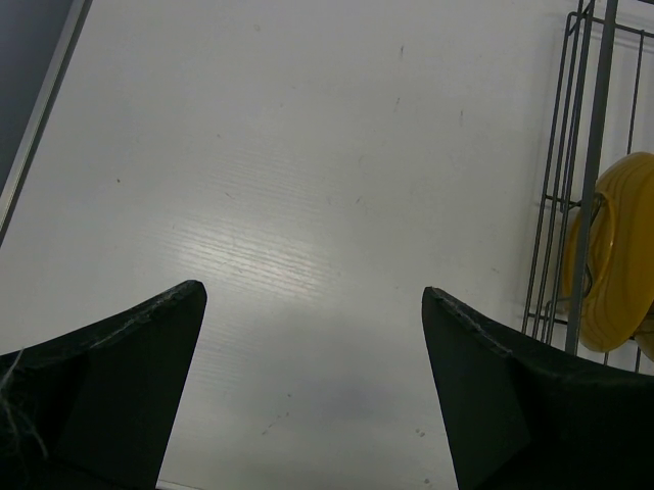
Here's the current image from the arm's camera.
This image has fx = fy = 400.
Farther one, the surface at column 266, row 76 or the surface at column 598, row 300?

The surface at column 266, row 76.

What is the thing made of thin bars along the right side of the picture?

A wire rack or basket

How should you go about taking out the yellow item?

Grip it gently by an exposed edge and ease it clear of the wires without snagging them.

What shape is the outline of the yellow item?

Rounded, with curved edges

How far is the surface at column 272, row 295 from me, looking through this camera?

Roughly 13.7 inches from the viewpoint.

Measured from the camera, is the surface at column 510, row 217 farther than the spot at column 623, row 255? Write 1 for yes and 0 for no.

1

